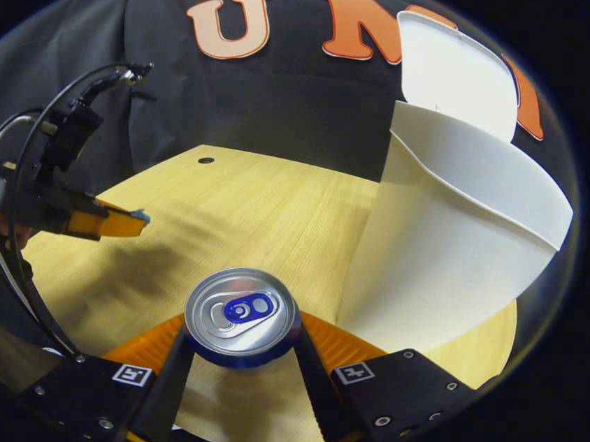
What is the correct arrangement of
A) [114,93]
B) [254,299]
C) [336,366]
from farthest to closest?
[114,93] → [254,299] → [336,366]

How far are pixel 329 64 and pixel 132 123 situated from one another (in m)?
0.549

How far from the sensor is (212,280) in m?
0.122

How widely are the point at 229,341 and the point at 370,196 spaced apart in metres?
0.450

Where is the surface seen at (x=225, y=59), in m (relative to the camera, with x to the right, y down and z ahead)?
(-0.137, -0.460, 0.398)

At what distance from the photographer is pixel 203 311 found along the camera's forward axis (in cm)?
10.9

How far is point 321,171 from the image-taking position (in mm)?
549

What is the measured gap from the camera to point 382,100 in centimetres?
38.3

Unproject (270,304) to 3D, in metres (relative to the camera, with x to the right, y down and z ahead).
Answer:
(-0.012, 0.053, 0.119)

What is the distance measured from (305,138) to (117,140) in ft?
1.767

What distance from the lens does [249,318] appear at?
0.111 metres

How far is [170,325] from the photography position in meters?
0.108

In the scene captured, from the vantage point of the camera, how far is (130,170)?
538 mm

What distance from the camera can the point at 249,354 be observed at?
9.7 centimetres

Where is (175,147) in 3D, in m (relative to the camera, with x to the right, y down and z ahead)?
(-0.334, -0.247, 0.549)

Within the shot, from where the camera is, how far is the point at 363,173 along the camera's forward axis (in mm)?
545

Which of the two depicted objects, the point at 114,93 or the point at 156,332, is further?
the point at 114,93

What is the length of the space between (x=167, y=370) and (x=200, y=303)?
0.167 ft

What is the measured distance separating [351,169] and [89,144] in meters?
0.772

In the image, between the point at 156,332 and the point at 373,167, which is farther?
the point at 373,167

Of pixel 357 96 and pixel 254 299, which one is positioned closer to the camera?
pixel 254 299

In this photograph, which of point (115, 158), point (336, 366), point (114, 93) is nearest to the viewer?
point (336, 366)

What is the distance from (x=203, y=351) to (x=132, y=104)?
0.677 meters
